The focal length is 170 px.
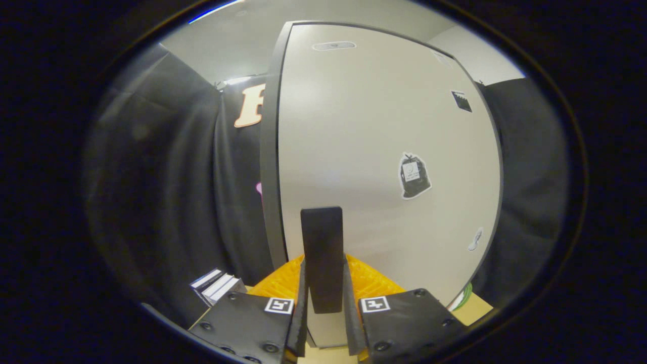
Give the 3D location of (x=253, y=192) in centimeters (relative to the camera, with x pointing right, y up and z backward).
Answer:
(-36.1, -2.4, -75.0)

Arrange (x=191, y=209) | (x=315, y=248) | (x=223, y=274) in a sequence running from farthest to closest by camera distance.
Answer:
(x=191, y=209), (x=223, y=274), (x=315, y=248)

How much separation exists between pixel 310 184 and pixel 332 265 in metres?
0.087

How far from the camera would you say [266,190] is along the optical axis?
6.10 inches

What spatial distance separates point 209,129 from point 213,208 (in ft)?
1.634

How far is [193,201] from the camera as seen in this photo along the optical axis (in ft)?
1.979

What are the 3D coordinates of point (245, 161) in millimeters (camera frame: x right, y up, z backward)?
(-412, 155, -743)

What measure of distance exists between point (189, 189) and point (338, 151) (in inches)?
31.07

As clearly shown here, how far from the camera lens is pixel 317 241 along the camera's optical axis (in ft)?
0.394

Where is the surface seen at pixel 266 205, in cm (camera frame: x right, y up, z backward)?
(-6.1, -1.9, -15.4)

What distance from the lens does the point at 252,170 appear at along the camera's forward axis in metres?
0.747

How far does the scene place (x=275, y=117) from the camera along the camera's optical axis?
148 millimetres

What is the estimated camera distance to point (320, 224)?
12.0 cm

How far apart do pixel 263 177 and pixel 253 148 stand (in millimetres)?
697

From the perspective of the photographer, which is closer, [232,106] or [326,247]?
[326,247]

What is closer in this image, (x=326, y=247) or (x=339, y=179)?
(x=326, y=247)

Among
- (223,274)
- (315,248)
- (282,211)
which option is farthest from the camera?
(223,274)

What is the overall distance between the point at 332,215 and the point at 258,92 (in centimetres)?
97.8

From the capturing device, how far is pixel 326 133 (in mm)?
158

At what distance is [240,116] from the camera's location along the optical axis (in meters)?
0.728

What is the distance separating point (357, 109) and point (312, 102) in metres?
0.049

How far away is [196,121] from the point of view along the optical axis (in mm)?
574

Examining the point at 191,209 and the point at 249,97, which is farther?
the point at 249,97
